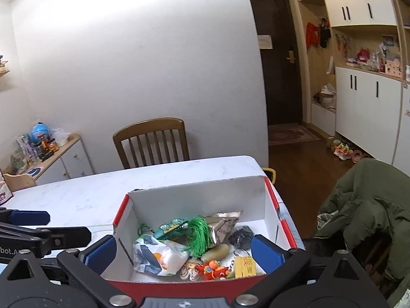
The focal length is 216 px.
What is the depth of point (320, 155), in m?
2.008
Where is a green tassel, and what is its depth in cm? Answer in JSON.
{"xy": [199, 231], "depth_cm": 36.5}
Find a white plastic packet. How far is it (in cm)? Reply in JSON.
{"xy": [157, 254], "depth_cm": 32.9}
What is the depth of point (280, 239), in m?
0.295
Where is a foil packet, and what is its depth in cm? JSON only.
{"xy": [224, 221], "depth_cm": 37.5}
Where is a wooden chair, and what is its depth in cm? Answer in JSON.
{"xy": [152, 143], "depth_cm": 133.2}
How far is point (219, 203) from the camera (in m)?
0.419
